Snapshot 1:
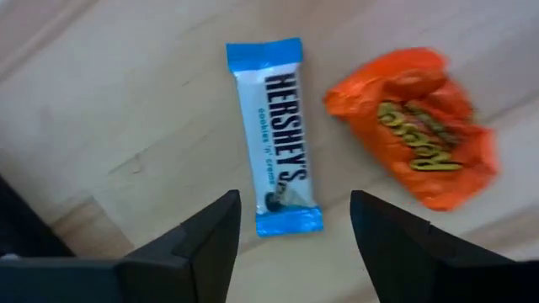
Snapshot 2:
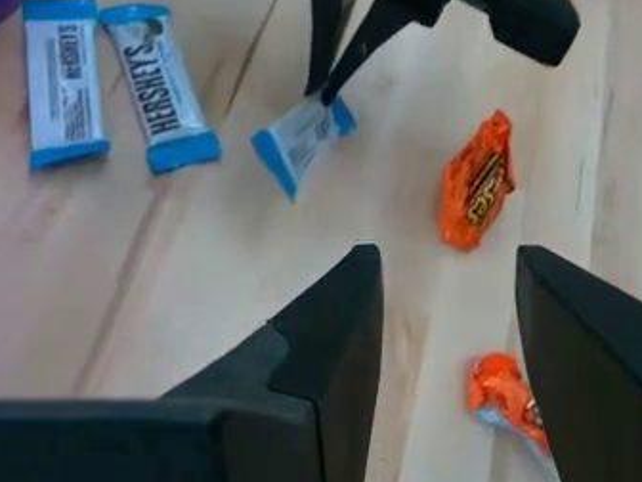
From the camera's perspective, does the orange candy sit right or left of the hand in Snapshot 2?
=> right
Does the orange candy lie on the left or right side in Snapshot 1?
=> right
